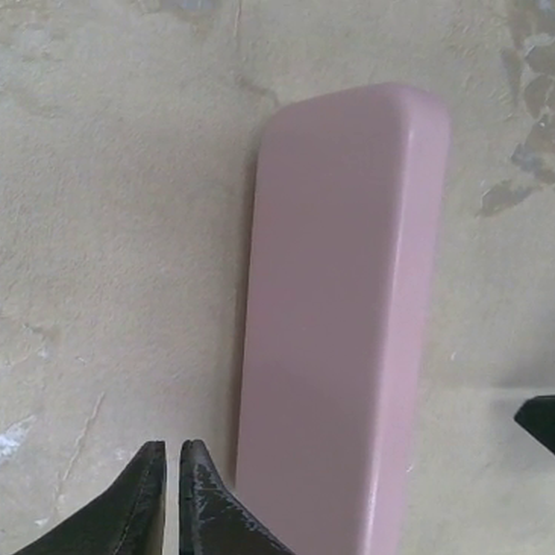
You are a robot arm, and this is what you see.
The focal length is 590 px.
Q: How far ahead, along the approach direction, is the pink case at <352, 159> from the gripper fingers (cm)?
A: 6.7
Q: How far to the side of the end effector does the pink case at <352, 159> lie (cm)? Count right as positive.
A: 4.9
